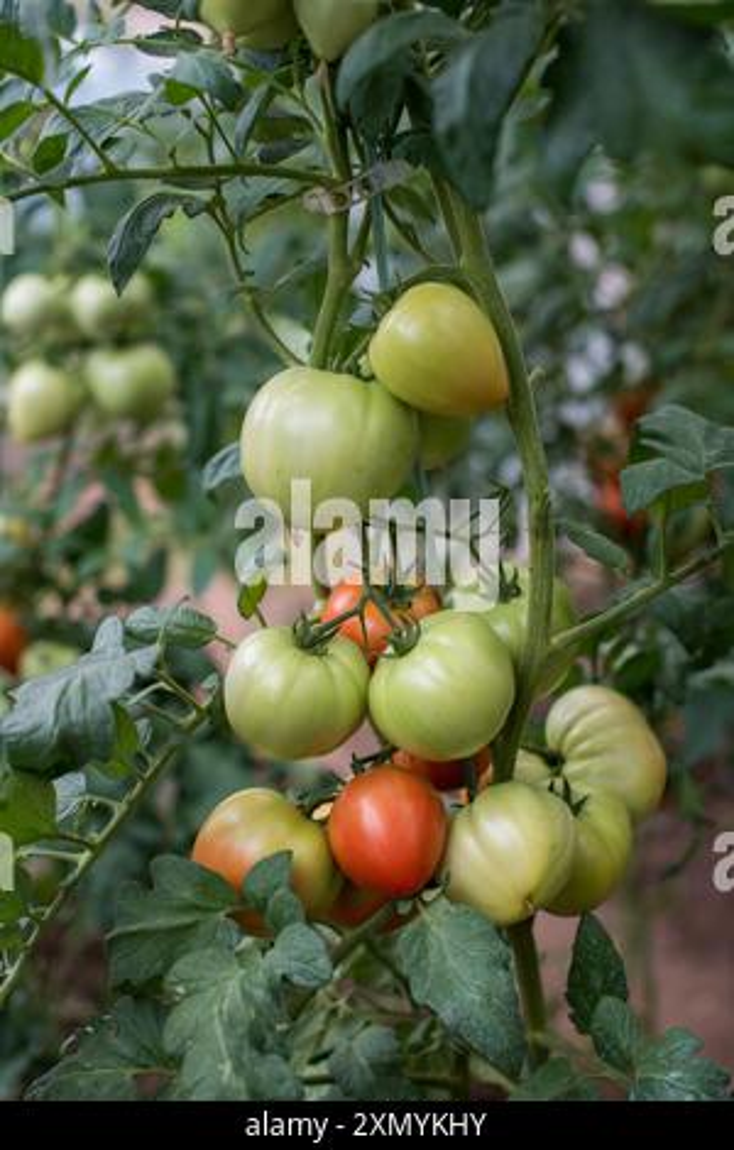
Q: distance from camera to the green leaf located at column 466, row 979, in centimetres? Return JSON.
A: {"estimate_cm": 99.9}
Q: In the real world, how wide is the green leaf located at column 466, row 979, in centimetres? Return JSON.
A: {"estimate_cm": 4.7}
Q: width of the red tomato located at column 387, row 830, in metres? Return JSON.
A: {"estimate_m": 0.055}
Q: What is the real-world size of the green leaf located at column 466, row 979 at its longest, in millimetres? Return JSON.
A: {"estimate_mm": 87}
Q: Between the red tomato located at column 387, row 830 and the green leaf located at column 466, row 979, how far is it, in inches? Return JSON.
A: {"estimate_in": 3.1}
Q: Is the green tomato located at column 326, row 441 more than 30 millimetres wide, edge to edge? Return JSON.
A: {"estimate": true}
